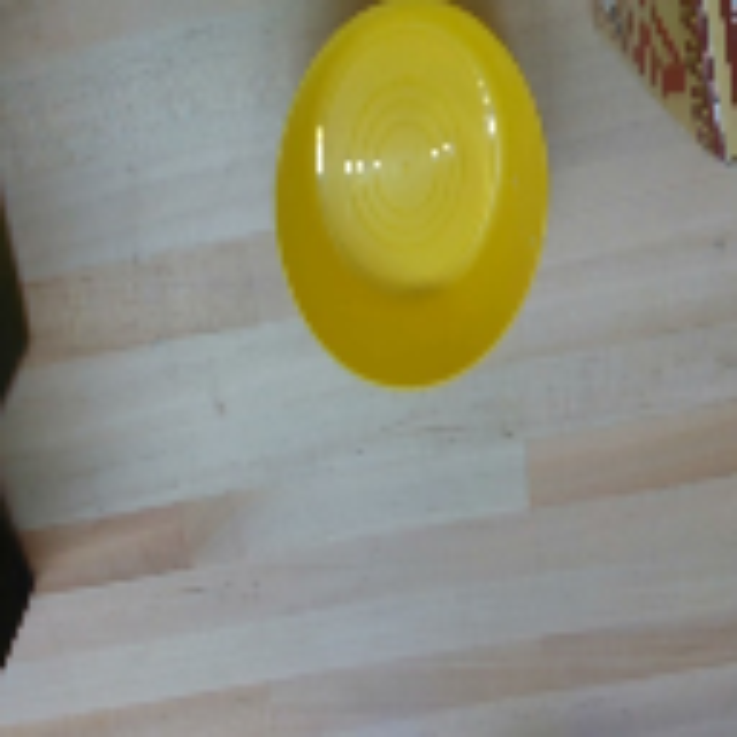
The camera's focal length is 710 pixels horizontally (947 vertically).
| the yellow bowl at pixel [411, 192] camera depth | 0.350 m. |
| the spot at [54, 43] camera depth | 0.333 m. |
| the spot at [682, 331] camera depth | 0.378 m. |
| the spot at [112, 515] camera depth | 0.418 m. |
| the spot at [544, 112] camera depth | 0.340 m. |
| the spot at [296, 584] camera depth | 0.434 m. |
